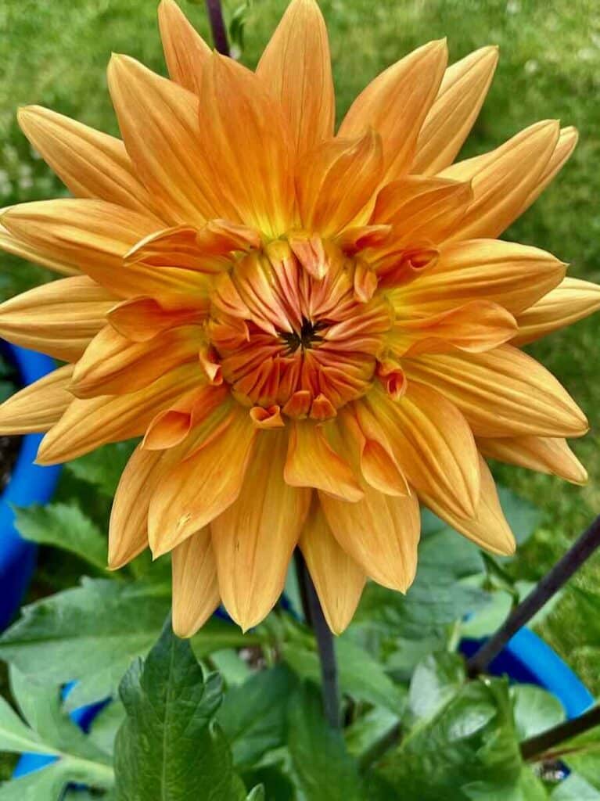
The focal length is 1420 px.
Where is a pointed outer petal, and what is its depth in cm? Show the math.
Location: (259, 533)
Edge pixels: (241, 626), (279, 431)
Span in pixels = sqrt((279 - 241)^2 + (626 - 431)^2) = 199 px
True span ≈ 6.4 cm
Distance from the camera = focal length * true span / span in pixels = 1420 * 6.4 / 199 = 45.7 cm
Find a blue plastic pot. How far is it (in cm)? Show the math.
Location: (509, 661)
Edge pixels: (21, 757), (569, 669)
Span in pixels = sqrt((569 - 21)^2 + (757 - 669)^2) = 555 px
True span ≈ 27.9 cm
Distance from the camera = focal length * true span / span in pixels = 1420 * 27.9 / 555 = 71.4 cm
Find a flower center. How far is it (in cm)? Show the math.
Location: (296, 330)
Edge pixels: (220, 278), (370, 381)
Span in pixels = sqrt((370 - 220)^2 + (381 - 278)^2) = 182 px
True span ≈ 5.9 cm
Distance from the camera = focal length * true span / span in pixels = 1420 * 5.9 / 182 = 46.0 cm
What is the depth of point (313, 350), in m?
0.46
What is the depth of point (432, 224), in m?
0.45
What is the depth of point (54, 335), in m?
0.45
